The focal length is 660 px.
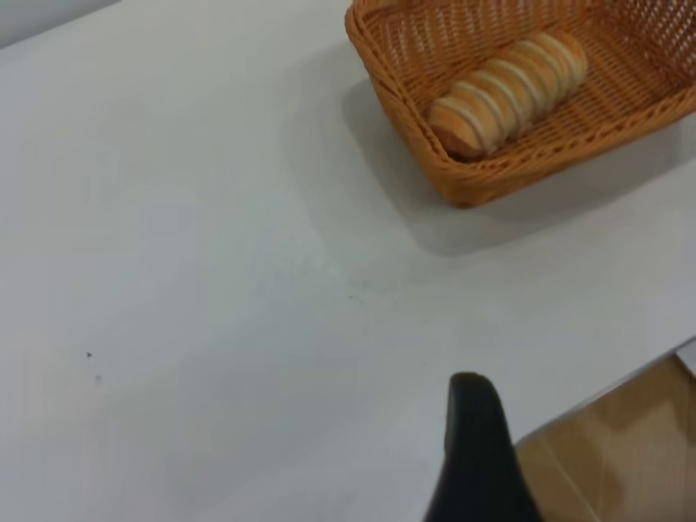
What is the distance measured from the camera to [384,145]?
57.0 cm

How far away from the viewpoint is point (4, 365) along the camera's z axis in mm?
483

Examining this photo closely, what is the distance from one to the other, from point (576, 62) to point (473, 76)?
3.34 inches

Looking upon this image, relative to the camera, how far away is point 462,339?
47.8cm

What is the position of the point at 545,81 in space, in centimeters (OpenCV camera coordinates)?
(15.1, -15.0, 53.2)

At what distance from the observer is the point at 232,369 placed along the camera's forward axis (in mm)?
474

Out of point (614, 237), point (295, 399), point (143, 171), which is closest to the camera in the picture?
point (295, 399)

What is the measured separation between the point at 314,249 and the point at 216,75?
8.43 inches

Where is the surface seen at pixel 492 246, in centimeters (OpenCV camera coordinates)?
(10.6, -1.8, 51.6)

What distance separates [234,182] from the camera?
55.7 cm

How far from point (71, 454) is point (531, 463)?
100.5 cm

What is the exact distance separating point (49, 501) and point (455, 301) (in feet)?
1.001

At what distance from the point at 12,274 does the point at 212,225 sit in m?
0.156

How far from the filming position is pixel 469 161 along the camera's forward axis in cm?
53.8

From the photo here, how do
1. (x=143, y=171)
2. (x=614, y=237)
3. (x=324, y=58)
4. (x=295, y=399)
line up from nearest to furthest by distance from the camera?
(x=295, y=399)
(x=614, y=237)
(x=143, y=171)
(x=324, y=58)

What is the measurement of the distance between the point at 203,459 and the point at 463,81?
1.145 ft

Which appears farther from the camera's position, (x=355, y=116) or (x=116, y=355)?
(x=355, y=116)

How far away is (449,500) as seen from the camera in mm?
86

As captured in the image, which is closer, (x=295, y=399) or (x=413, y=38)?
(x=295, y=399)

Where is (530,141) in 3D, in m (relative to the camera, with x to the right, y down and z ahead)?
(0.145, -0.106, 0.556)

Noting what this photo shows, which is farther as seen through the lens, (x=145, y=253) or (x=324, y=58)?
(x=324, y=58)

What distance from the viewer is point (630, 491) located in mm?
1243

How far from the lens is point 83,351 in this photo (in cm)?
48.5
